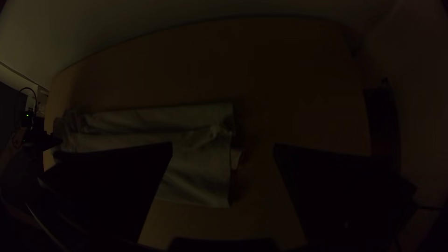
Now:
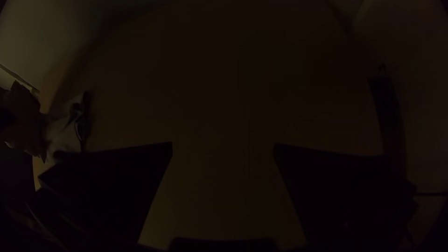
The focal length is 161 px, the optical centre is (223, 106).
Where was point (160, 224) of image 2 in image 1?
[195, 230]
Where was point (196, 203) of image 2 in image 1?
[227, 213]
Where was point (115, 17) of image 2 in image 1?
[133, 27]
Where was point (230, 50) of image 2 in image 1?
[259, 86]
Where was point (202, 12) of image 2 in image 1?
[230, 39]
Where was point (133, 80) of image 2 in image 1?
[165, 105]
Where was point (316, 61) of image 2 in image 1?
[329, 101]
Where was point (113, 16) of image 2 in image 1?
[132, 26]
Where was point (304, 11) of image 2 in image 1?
[324, 46]
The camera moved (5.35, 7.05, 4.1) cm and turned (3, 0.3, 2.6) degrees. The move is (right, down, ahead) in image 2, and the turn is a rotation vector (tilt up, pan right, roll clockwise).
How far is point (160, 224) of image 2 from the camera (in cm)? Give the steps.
In image 1: (195, 230)
Lens distortion: too large to triangulate
Estimated depth ≈ 18.5 cm
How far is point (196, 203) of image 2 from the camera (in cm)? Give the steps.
In image 1: (227, 213)
Lens distortion: too large to triangulate
Estimated depth ≈ 19.3 cm
